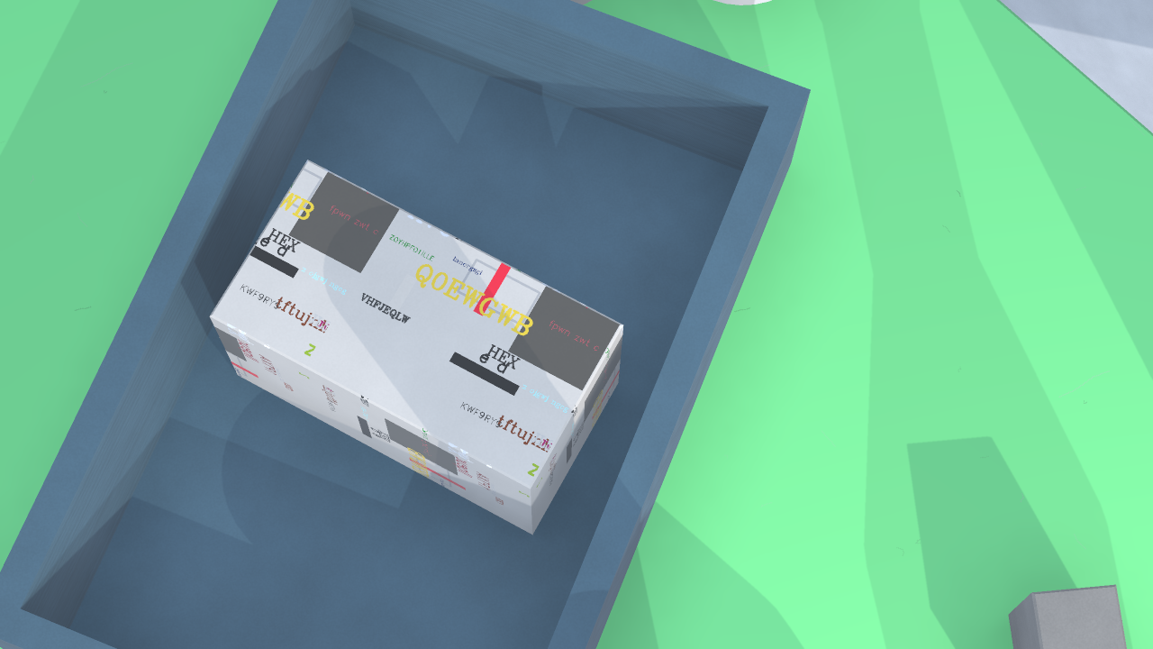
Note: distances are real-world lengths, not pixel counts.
From point (699,633) to point (73,14) it is 362 mm.
The camera's distance to the box at pixel (420,345) comes out to 820 mm.
Point (639,246) appears at a camera distance of 915 mm.
In camera coordinates, point (73,14) has a depth of 946 mm.
Measured from the camera, point (699,633) is 872 mm away.
As the crow flies, the box at pixel (420,345) to point (558,519) is 103 mm.
When point (61,331) and point (1125,19) are compared by camera distance, the farther is point (1125,19).
